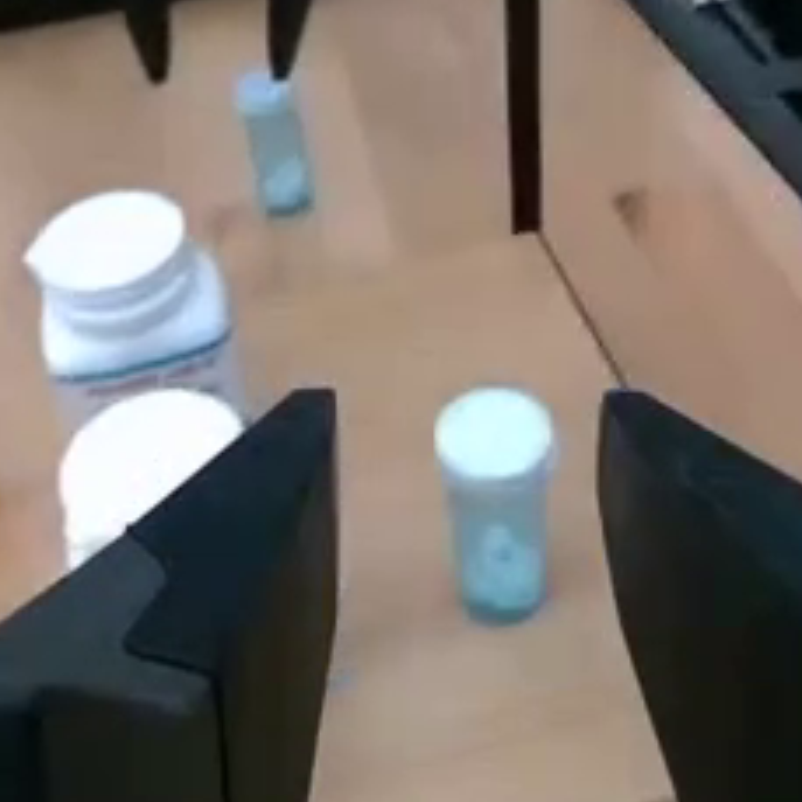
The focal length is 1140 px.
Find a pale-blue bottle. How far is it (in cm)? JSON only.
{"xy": [495, 506], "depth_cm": 25.2}
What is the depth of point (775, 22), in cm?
73.7
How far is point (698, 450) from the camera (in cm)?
9.0
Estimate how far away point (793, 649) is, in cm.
6.7
